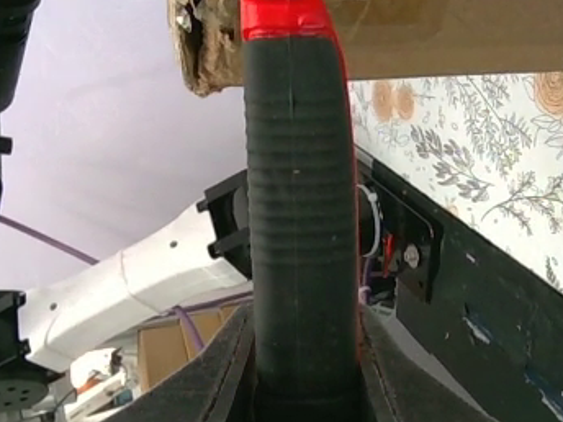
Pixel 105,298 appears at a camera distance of 539 millimetres.
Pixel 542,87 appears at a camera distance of 352 millimetres.
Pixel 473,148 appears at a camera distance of 423 millimetres.
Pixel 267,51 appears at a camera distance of 89 millimetres.
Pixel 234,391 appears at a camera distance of 93 millimetres.
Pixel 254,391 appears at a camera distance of 102 millimetres.
